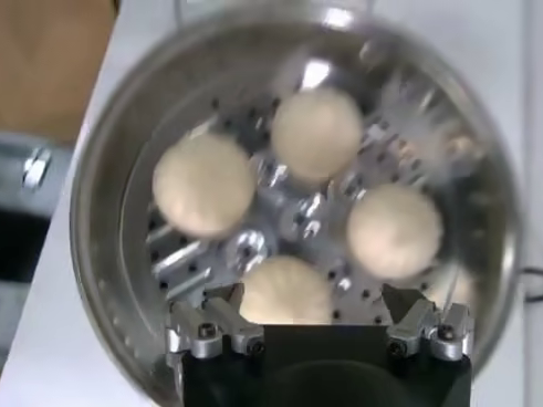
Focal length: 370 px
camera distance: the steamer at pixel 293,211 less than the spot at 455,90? Nope.
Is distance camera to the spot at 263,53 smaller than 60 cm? Yep.
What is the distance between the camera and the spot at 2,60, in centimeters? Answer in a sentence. In this image, the depth of the spot at 2,60 is roughly 134.1 cm.
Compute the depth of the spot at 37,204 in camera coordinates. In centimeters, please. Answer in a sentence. Relative to the camera, the spot at 37,204 sits at a depth of 98.8 cm.
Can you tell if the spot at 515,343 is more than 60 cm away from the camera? Nope.
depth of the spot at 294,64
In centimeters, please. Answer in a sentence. The camera sees the spot at 294,64 at a depth of 31.8 cm.
